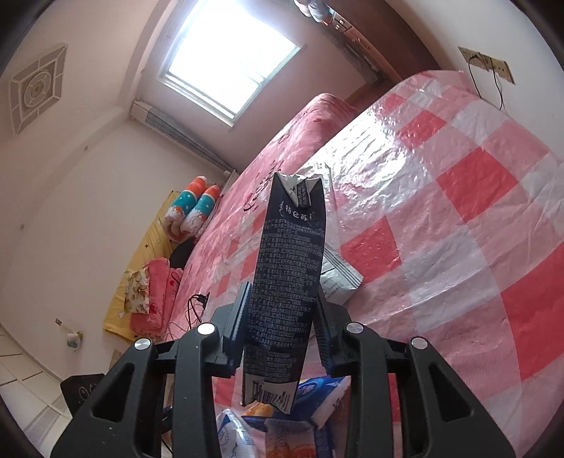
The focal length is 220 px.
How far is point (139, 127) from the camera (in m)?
2.521
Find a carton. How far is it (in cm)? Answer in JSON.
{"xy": [289, 264], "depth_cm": 10.4}
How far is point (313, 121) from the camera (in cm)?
98.9
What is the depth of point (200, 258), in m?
1.492
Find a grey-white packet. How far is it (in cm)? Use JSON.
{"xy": [338, 278], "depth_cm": 17.8}
